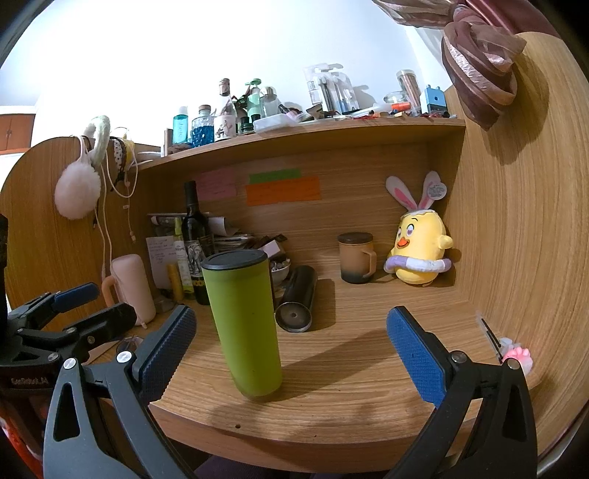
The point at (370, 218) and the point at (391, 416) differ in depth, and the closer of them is the point at (391, 416).
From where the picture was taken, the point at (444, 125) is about 0.32 m away.
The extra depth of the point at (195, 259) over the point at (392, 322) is 0.38 m.
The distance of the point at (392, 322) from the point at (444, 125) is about 0.42 m.
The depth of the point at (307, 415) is 0.20 m.
